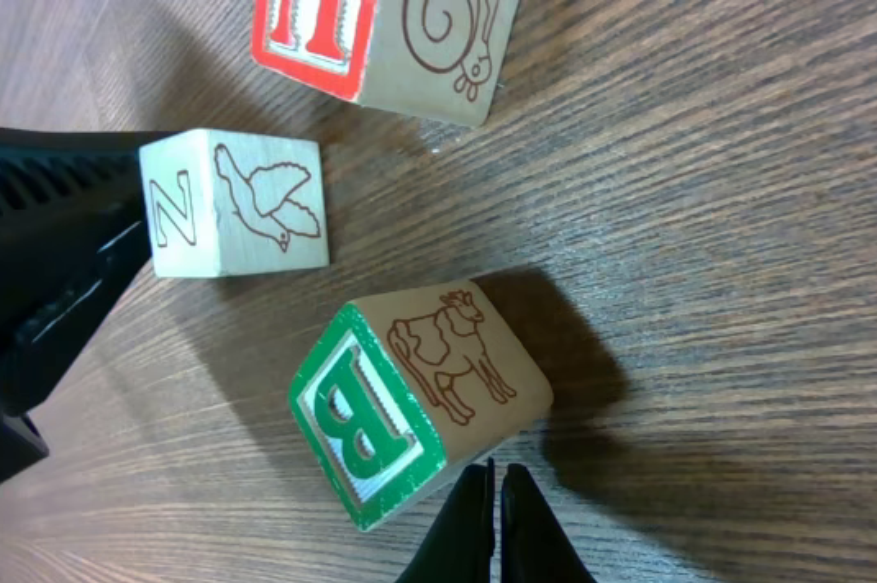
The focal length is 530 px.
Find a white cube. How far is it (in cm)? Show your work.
Position in the image: (233, 182)
Edge pixels: (146, 208), (322, 192)
Span in pixels = √((322 - 146)² + (208 - 192)²) = 177 px
True span ≈ 3.9 cm
Distance from the camera = focal length · true span / span in pixels = 530 · 3.9 / 177 = 11.7 cm
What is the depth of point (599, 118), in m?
0.086
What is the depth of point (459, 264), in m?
0.107
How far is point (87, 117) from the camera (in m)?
0.216
